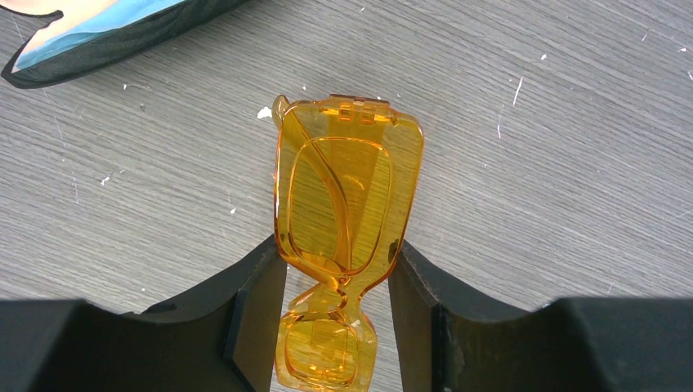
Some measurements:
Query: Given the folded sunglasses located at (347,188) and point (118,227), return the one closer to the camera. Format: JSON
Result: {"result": "folded sunglasses located at (347,188)"}
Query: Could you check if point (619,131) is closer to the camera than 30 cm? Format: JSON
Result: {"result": true}
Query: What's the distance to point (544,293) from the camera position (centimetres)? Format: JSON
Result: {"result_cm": 23.8}
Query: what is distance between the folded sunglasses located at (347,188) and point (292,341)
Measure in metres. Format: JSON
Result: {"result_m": 0.065}
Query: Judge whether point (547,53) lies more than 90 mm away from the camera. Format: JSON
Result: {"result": true}
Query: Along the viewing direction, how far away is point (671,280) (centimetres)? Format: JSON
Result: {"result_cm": 24.1}
